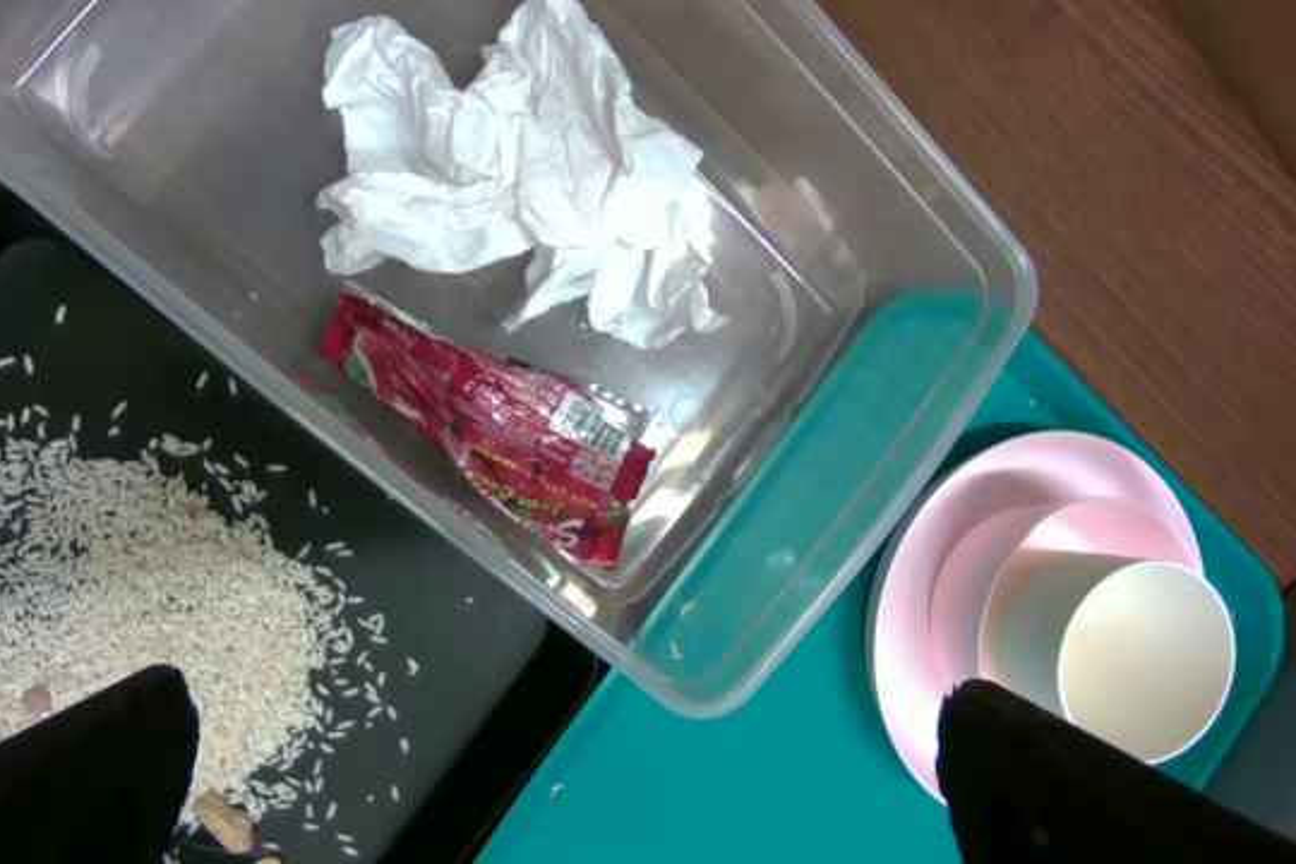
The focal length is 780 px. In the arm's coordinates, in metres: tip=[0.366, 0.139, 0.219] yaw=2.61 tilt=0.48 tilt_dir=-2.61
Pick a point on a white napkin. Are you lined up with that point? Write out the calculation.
White napkin: pixel (507, 166)
Where the gripper would land: (456, 533)
Error right in the picture ≈ 0.021 m
Error up in the picture ≈ 0.117 m
Picture right, in the arm's axes = (cos(yaw), sin(yaw)) = (cos(2.61), sin(2.61)) = (-0.862, 0.507)
Picture up, in the arm's axes = (-sin(yaw), cos(yaw)) = (-0.507, -0.862)
Move = error right × picture right + error up × picture up = 0.021 × (-0.862, 0.507) + 0.117 × (-0.507, -0.862) = (-0.077, -0.090) m
Goal = tip + move = (0.366, 0.139) + (-0.077, -0.090) = (0.289, 0.049) m
Distance to move = √((-0.077)² + (-0.090)²) = 0.118 m
Lined up (within 0.02 m)? 0.118 ≥ 0.02, so no
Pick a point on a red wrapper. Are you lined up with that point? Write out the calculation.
Red wrapper: pixel (534, 433)
Where the gripper would land: (456, 533)
Error right in the picture ≈ 0.039 m
Error up in the picture ≈ 0.025 m
Picture right, in the arm's axes = (cos(yaw), sin(yaw)) = (cos(2.61), sin(2.61)) = (-0.862, 0.507)
Picture up, in the arm's axes = (-sin(yaw), cos(yaw)) = (-0.507, -0.862)
Move = error right × picture right + error up × picture up = 0.039 × (-0.862, 0.507) + 0.025 × (-0.507, -0.862) = (-0.046, -0.002) m
Goal = tip + move = (0.366, 0.139) + (-0.046, -0.002) = (0.320, 0.137) m
Distance to move = √((-0.046)² + (-0.002)²) = 0.046 m
Lined up (within 0.02 m)? 0.046 ≥ 0.02, so no
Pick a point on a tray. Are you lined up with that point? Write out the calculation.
Tray: pixel (800, 793)
Where the gripper would land: (456, 533)
Error right in the picture ≈ 0.168 m
Error up in the picture ≈ -0.142 m
Picture right, in the arm's axes = (cos(yaw), sin(yaw)) = (cos(2.61), sin(2.61)) = (-0.862, 0.507)
Picture up, in the arm's axes = (-sin(yaw), cos(yaw)) = (-0.507, -0.862)
Move = error right × picture right + error up × picture up = 0.168 × (-0.862, 0.507) + (-0.142) × (-0.507, -0.862) = (-0.073, 0.208) m
Goal = tip + move = (0.366, 0.139) + (-0.073, 0.208) = (0.293, 0.347) m
Distance to move = √((-0.073)² + 0.208²) = 0.220 m
Lined up (within 0.02 m)? 0.220 ≥ 0.02, so no
